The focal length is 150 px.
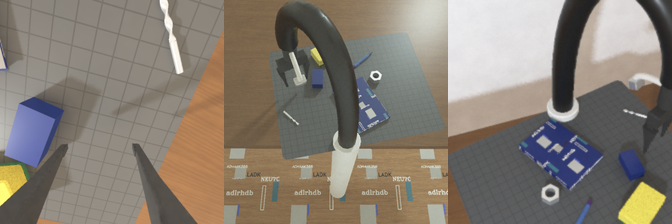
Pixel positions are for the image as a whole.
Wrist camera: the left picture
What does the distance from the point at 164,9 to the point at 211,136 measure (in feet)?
0.497

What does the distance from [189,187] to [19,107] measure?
236 millimetres

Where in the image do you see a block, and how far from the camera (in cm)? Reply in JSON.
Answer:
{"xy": [32, 131], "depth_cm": 15.1}

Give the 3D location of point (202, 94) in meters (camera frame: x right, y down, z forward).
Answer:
(0.100, -0.020, 0.165)

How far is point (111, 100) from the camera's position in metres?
0.168

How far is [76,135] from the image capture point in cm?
18.3

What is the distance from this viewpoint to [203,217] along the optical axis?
22.6cm

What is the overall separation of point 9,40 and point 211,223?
0.366m

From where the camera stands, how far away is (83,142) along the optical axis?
0.611ft

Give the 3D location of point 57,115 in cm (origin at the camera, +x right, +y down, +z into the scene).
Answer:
(-5.8, 0.4, 15.3)

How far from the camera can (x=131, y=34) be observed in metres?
0.146

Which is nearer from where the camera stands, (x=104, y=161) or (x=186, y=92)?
(x=186, y=92)

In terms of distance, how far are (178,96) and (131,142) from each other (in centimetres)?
7.7

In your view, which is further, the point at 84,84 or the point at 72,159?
the point at 72,159

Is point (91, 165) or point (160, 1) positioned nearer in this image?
point (160, 1)

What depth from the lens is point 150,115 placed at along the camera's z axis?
0.173 meters

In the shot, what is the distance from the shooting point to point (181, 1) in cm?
13.6

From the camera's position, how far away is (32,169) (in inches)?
7.91
